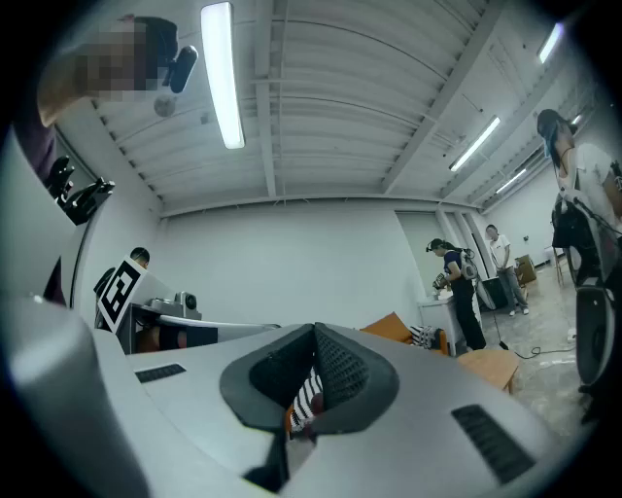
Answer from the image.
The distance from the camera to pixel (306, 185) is 2.17 m.
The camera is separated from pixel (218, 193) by 1.89 m.
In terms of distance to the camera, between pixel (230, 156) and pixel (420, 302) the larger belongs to pixel (420, 302).
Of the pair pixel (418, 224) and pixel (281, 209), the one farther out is pixel (418, 224).
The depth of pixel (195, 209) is 1.80 m.
